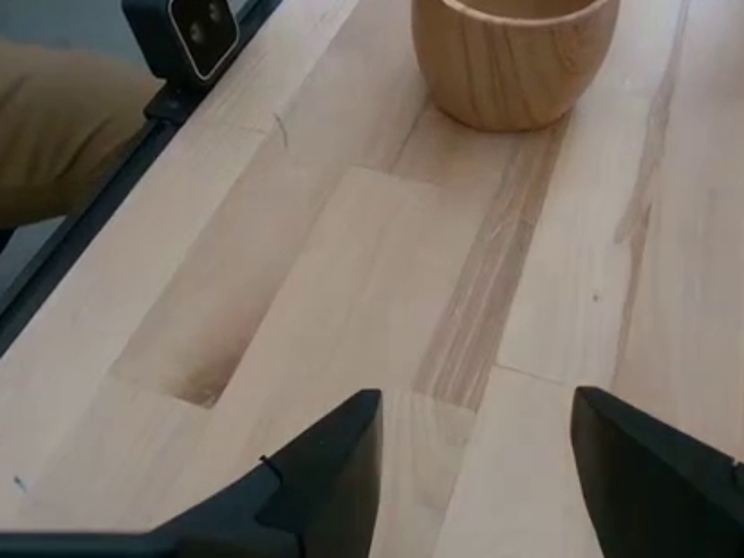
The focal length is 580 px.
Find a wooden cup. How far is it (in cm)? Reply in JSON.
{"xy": [517, 47], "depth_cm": 24.1}
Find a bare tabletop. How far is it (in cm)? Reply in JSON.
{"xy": [436, 327], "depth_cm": 23.6}
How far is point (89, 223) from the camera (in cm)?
26.4
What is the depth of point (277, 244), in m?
0.257
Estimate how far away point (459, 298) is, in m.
0.242
